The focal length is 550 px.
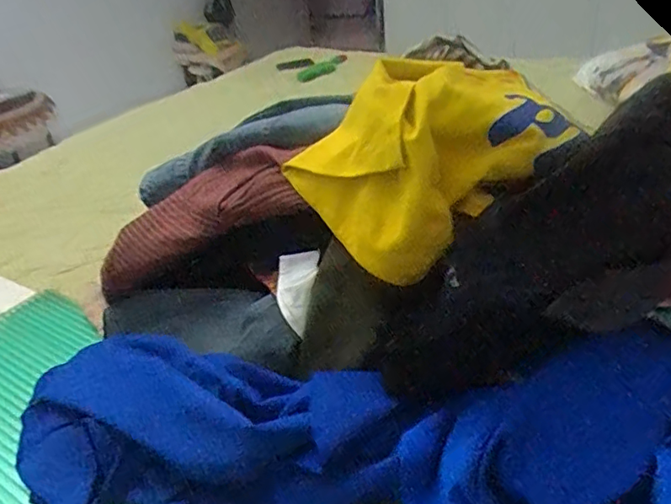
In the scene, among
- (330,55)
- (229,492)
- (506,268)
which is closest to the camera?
(506,268)

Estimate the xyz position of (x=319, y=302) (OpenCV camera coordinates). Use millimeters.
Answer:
(-16, 50, 554)

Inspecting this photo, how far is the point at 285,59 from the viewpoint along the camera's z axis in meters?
2.02

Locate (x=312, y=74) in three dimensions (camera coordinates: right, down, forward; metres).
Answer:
(-0.085, -0.661, 2.059)

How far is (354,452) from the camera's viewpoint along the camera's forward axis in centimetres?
48.7

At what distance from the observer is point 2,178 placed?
1235mm

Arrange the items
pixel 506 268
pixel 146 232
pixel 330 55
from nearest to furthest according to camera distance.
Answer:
pixel 506 268
pixel 146 232
pixel 330 55

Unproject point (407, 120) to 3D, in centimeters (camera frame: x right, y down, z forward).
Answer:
(6.0, -11.0, 46.3)

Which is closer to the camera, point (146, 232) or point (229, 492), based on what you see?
point (229, 492)

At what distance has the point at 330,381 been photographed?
0.52 metres

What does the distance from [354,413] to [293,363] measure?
3.33 inches

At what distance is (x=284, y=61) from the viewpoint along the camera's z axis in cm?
201.6

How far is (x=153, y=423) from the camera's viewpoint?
1.838ft

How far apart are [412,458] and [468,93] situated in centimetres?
32.0

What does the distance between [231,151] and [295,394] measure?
0.31 meters

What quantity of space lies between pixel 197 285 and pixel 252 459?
0.780 ft

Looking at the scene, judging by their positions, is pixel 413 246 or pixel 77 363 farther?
pixel 77 363

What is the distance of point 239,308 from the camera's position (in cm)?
62.2

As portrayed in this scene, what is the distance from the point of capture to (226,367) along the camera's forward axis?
1.867 feet

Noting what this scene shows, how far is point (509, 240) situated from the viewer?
1.500ft

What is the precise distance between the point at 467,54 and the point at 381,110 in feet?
0.52

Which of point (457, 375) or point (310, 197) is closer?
point (457, 375)

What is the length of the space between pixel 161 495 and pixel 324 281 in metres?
0.26
